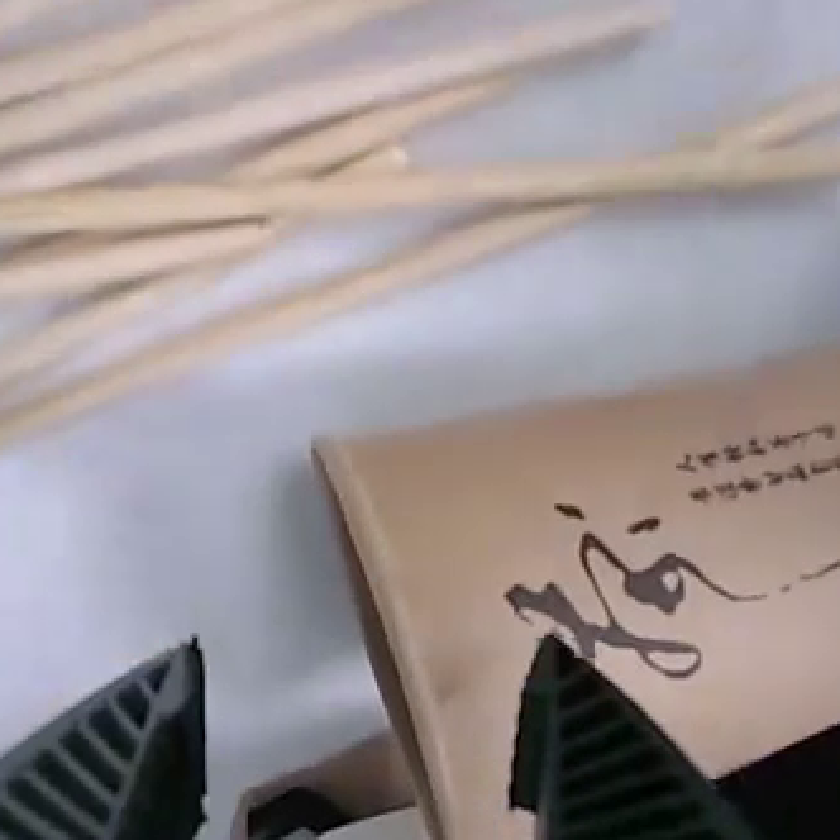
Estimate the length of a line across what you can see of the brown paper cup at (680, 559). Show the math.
True size ≈ 5.6 cm
Endpoints: (636, 395), (737, 768)
Size in pixels = √((737 − 636)² + (768 − 395)²) = 386 px
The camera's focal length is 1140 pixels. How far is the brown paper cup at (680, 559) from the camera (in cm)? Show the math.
Distance = focal length × true size ÷ size in pixels = 1140 × 5.6 ÷ 386 = 16.5 cm
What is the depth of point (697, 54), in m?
0.169
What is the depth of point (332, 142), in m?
0.173
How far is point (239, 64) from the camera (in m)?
0.167
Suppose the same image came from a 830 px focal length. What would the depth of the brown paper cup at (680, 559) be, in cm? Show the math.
Distance = focal length × true size ÷ size in pixels = 830 × 5.6 ÷ 386 = 12.0 cm
